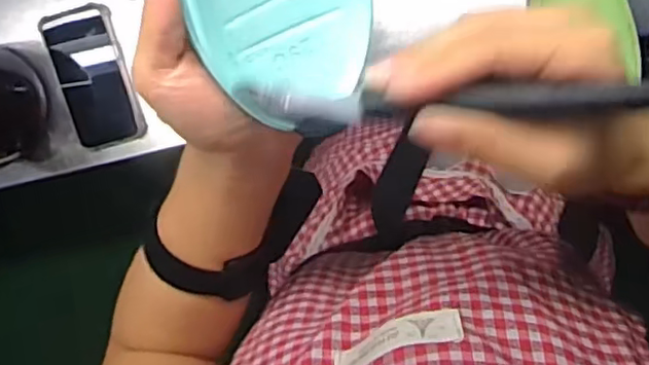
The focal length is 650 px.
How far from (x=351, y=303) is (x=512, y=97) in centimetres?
16.2

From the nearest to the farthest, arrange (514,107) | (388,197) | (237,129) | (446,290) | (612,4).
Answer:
(514,107), (237,129), (446,290), (388,197), (612,4)

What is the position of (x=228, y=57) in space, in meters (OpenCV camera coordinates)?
(-0.041, -0.053, 0.279)

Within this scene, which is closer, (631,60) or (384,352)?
(384,352)

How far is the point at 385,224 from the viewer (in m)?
0.54

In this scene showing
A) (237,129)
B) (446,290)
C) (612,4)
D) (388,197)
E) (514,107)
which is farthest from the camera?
(612,4)

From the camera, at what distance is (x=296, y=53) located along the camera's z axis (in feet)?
0.96

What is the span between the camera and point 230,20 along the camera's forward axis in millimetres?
273

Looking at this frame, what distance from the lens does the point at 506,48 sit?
230mm

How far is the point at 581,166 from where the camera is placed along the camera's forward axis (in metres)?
0.25

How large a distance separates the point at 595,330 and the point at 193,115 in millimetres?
223

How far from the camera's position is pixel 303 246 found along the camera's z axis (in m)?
0.58

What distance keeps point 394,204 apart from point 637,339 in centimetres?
23.8

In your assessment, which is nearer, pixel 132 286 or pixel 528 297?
pixel 528 297

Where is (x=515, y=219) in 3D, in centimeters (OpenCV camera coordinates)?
(15.7, 3.0, 52.7)

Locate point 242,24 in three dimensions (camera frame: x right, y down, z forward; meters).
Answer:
(-0.035, -0.067, 0.277)

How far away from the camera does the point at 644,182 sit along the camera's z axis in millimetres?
272

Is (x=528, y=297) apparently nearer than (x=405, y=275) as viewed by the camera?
Yes

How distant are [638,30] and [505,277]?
0.47m

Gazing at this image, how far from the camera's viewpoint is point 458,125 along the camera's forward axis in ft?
0.79

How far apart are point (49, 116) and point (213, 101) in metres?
0.53

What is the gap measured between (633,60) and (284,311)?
481mm

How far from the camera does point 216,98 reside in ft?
0.94
